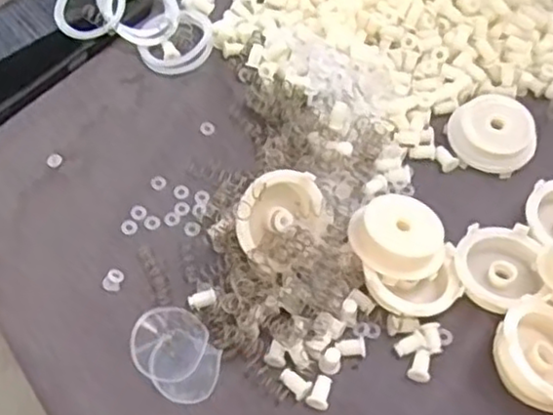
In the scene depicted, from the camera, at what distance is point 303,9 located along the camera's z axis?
1.624ft

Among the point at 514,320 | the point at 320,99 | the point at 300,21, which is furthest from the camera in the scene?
the point at 300,21

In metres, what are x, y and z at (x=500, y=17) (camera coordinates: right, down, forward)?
(0.153, -0.130, 0.484)

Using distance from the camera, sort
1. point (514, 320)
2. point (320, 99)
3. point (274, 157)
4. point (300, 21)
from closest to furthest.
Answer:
point (514, 320) → point (274, 157) → point (320, 99) → point (300, 21)

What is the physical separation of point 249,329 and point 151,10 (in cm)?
25.8

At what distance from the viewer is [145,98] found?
462mm

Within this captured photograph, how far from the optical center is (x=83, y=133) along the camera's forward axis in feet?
1.452

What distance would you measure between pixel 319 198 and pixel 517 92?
0.598ft

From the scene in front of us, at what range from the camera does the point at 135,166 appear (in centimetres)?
43.0

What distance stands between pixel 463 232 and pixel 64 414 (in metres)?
0.242

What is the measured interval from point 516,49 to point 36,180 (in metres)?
0.327

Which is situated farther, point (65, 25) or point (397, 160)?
point (65, 25)

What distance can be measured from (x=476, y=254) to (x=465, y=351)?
0.060 meters

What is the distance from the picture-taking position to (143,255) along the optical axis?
0.394 metres

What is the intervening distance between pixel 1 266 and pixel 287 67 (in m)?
0.219

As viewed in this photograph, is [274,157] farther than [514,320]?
Yes

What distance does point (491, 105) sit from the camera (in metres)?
0.444

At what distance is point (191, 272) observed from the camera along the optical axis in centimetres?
38.9

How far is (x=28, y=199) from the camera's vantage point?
16.34 inches

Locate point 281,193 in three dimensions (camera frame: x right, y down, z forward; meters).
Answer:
(0.003, -0.008, 0.387)

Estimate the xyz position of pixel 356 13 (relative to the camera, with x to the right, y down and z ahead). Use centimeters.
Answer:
(5.5, -13.4, 48.4)

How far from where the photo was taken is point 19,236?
0.403 m

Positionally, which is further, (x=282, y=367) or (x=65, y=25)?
(x=65, y=25)
